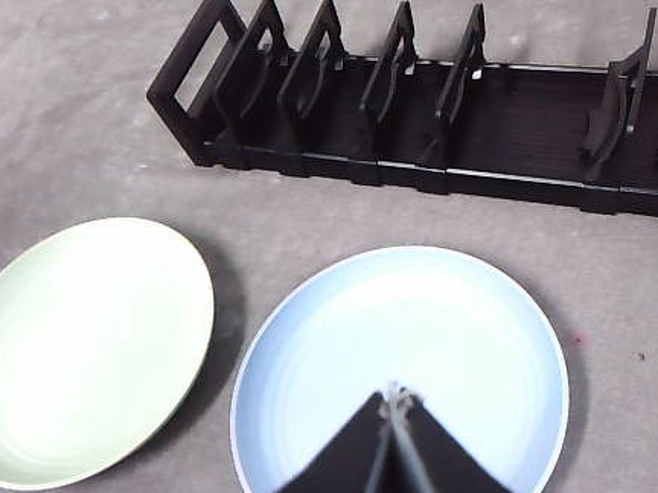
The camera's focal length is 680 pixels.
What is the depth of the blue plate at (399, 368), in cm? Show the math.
Real size ~ 20.1 cm
Opposite edges: (237, 376), (566, 374)
Apparent size = sqrt((566 - 237)**2 + (376 - 374)**2) = 329 px
Depth = focal length * real size / apparent size = 680 * 20.1 / 329 = 41.5 cm
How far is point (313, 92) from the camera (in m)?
0.550
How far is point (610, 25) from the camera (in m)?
0.545
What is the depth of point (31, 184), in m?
0.591
